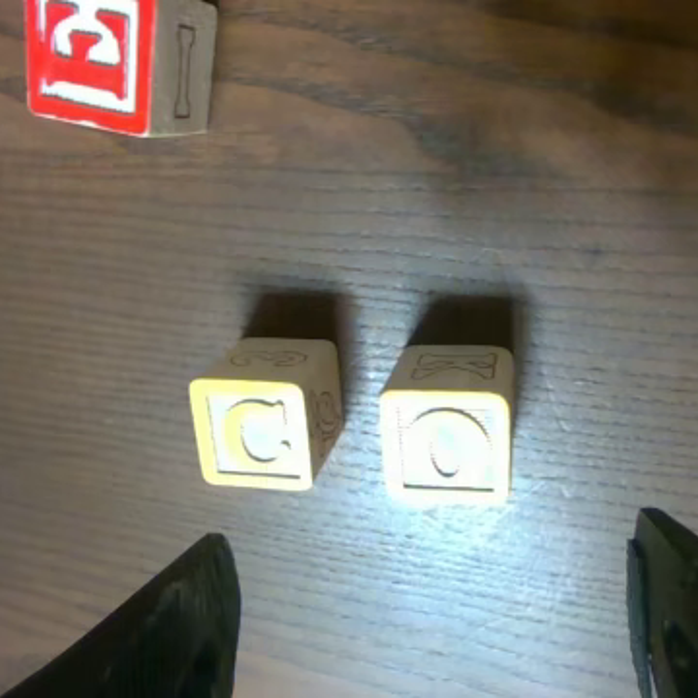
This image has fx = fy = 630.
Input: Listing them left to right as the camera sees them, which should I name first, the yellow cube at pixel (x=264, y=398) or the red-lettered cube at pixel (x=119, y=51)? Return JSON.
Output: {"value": "the red-lettered cube"}
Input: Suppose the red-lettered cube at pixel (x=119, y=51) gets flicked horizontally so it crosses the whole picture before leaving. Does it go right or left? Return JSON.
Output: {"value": "right"}
